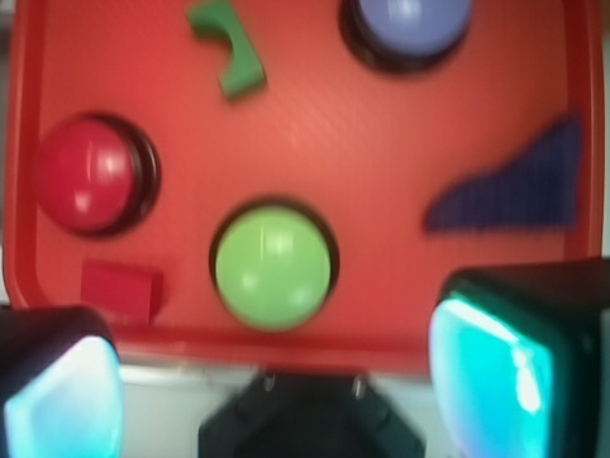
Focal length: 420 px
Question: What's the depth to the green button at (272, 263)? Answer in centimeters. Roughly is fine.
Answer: 26 centimeters

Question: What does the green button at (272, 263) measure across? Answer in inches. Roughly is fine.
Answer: 3 inches

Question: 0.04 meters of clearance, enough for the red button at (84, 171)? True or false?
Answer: false

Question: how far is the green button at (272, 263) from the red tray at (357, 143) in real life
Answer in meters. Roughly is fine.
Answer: 0.10 meters

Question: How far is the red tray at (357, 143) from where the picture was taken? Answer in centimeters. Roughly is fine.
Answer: 29 centimeters

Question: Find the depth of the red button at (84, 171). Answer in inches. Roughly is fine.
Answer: 10 inches

